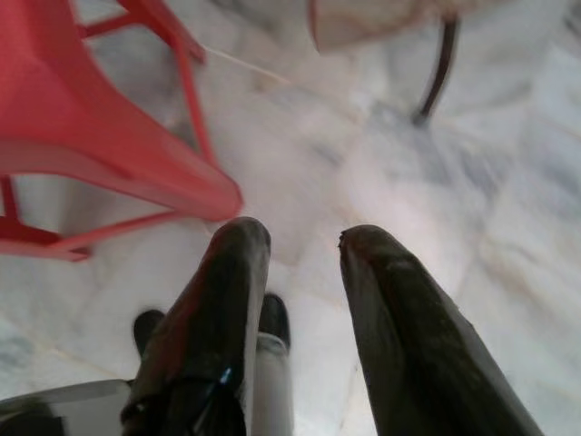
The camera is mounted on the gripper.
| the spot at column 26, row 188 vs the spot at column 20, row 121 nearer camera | The spot at column 20, row 121. |
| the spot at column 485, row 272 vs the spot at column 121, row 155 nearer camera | The spot at column 121, row 155. |
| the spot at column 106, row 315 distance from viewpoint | 0.65m. |
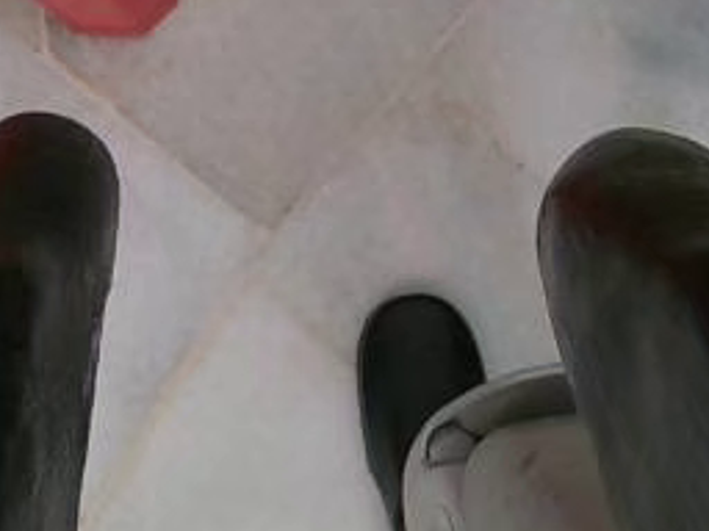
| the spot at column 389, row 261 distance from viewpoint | 0.65m. |
